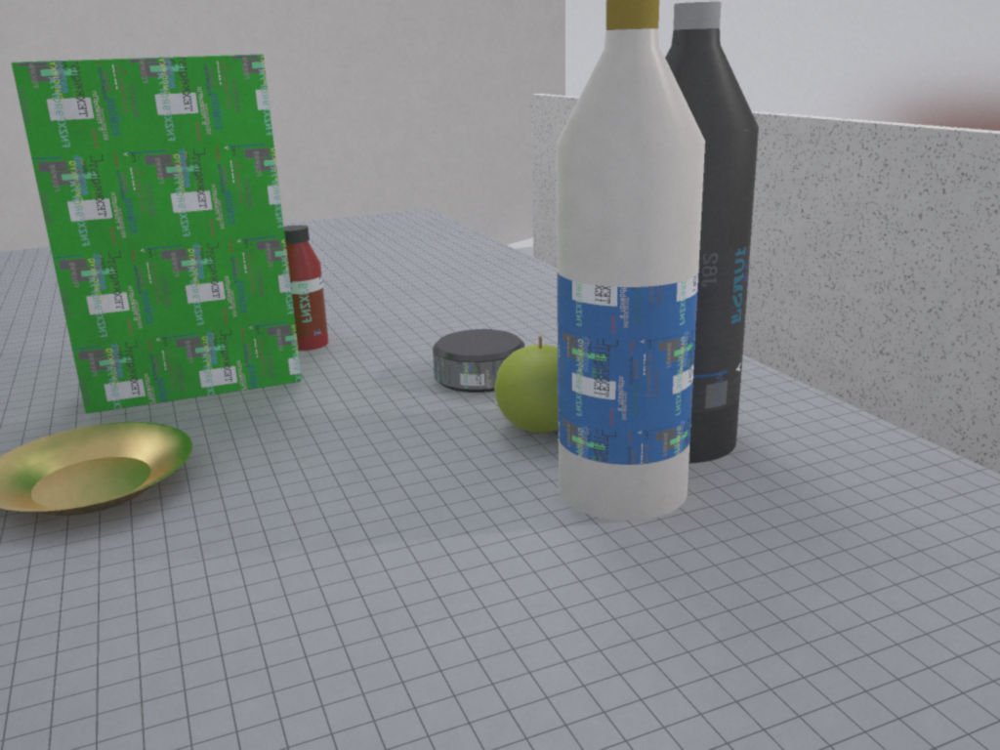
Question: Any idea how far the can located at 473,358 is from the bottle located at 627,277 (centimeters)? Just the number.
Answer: 28.1

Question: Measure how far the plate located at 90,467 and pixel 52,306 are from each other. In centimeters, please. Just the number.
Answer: 53.8

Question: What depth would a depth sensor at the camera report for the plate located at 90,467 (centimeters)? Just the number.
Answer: 65.4

